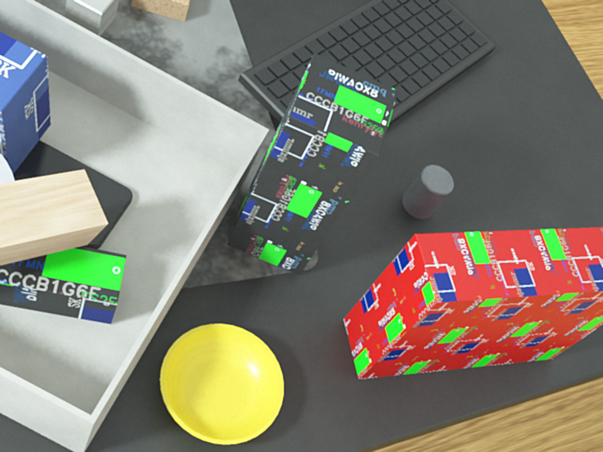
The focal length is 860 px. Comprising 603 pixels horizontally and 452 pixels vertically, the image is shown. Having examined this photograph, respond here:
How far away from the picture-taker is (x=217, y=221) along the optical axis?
730 millimetres

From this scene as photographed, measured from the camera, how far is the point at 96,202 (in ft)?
2.116

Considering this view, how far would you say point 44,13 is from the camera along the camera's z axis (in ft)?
2.433

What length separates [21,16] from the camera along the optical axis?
75.6cm

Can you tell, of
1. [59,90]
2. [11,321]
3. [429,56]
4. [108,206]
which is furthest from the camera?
[429,56]

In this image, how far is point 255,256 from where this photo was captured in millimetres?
767

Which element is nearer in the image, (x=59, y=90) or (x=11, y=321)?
(x=11, y=321)

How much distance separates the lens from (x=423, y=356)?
72.2cm

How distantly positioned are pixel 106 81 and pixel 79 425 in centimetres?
33.0

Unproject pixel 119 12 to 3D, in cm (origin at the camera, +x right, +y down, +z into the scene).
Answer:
(-18.3, -21.5, 86.5)

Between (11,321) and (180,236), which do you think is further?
(180,236)

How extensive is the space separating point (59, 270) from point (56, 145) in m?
0.151

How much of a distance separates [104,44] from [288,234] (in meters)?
0.229

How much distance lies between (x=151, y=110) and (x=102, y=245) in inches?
5.48

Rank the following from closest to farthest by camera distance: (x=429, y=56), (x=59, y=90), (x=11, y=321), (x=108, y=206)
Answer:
(x=11, y=321) < (x=108, y=206) < (x=59, y=90) < (x=429, y=56)

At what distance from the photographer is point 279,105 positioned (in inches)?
33.44

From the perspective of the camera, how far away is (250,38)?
2.970ft

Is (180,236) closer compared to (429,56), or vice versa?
(180,236)

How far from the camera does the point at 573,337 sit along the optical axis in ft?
2.511

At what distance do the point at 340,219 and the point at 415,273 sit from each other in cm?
19.0

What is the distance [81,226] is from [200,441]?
19.1 centimetres

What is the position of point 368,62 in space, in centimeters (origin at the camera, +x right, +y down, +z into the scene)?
(7.2, -17.5, 92.0)

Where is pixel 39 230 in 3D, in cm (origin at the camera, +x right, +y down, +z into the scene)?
(-18.5, 0.3, 60.6)
